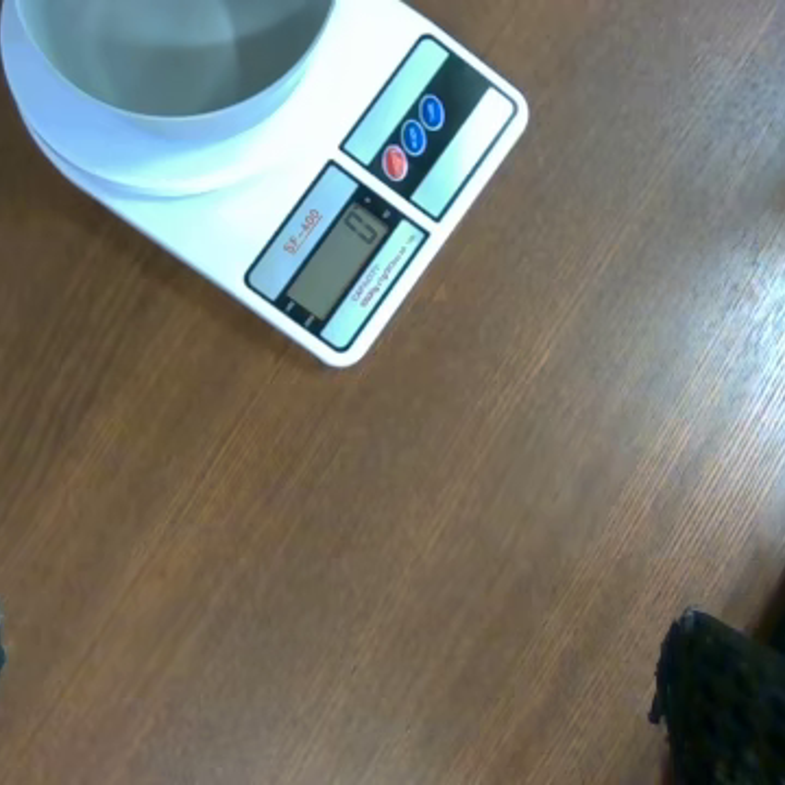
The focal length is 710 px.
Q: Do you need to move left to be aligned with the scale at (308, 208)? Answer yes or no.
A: yes
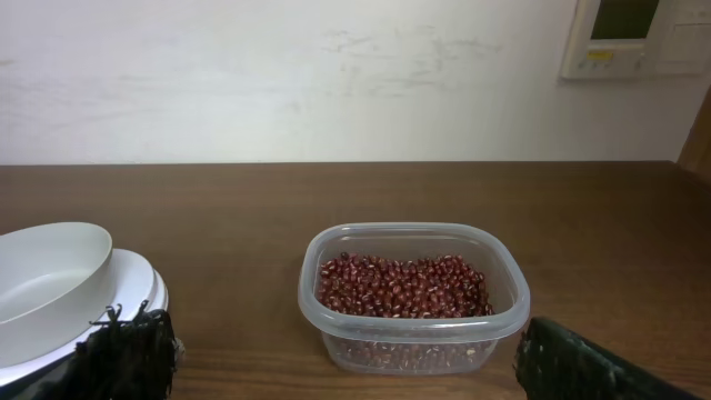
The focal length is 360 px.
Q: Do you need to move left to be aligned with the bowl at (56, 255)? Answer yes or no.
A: yes
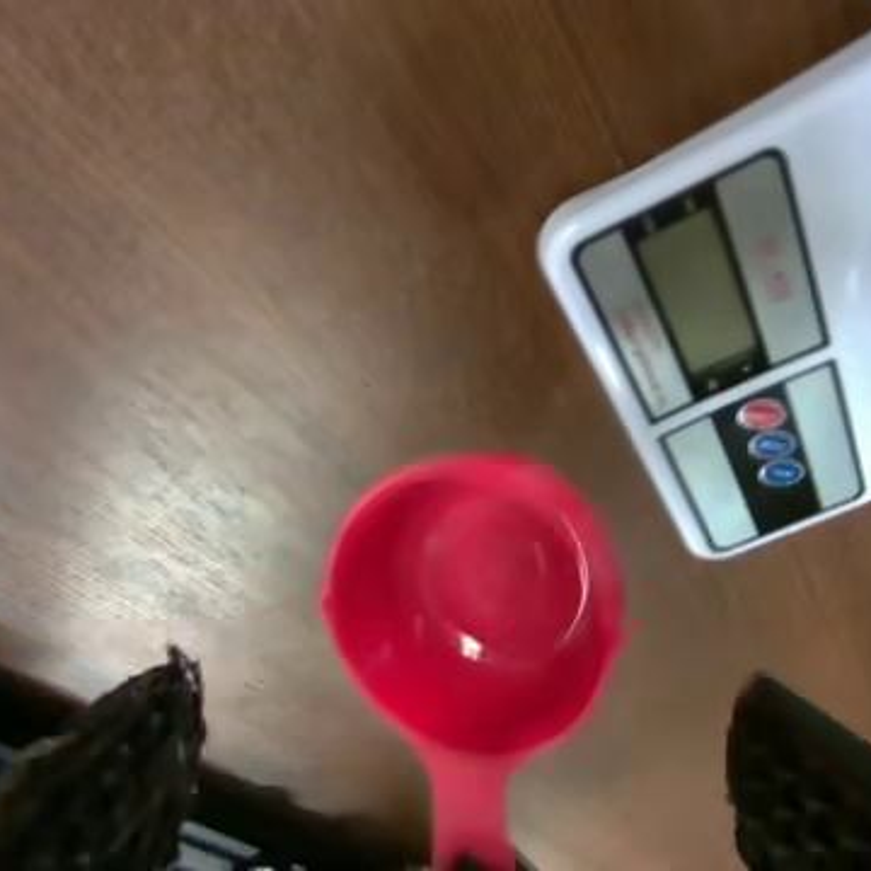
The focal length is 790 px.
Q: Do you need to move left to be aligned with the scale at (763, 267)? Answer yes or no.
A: no
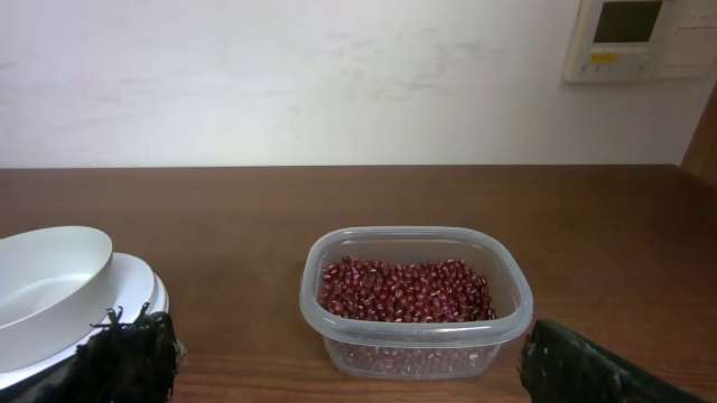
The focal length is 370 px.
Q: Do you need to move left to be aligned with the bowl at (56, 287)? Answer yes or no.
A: yes
